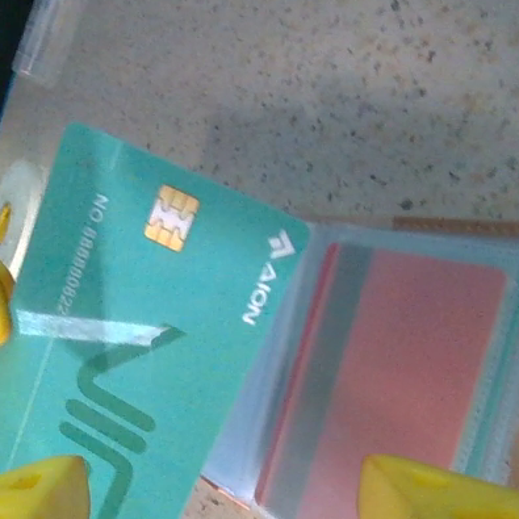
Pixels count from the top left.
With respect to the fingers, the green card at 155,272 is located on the left.
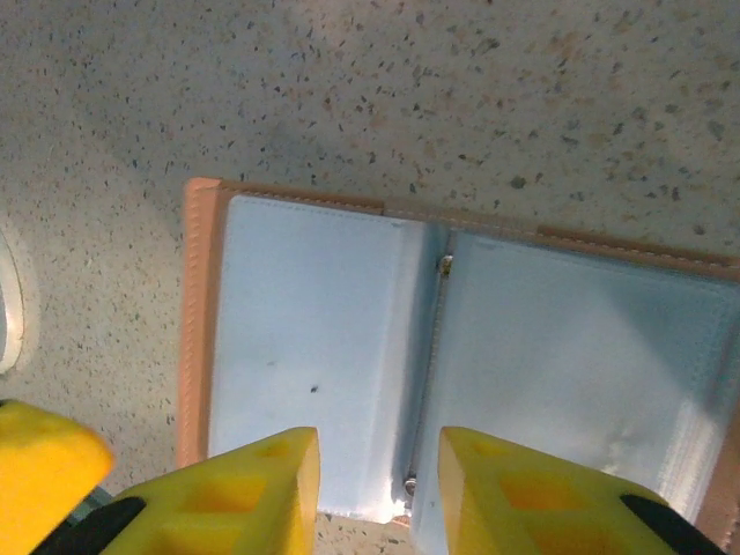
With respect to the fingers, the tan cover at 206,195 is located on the left.
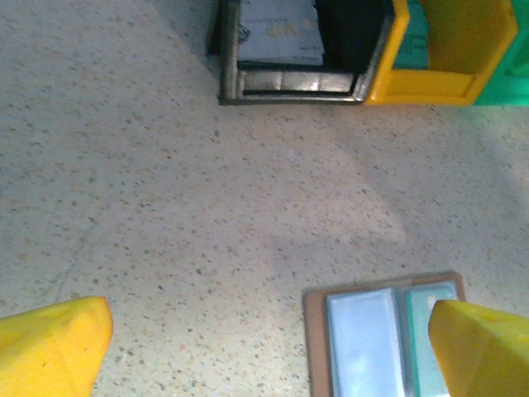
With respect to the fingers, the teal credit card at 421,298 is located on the right.
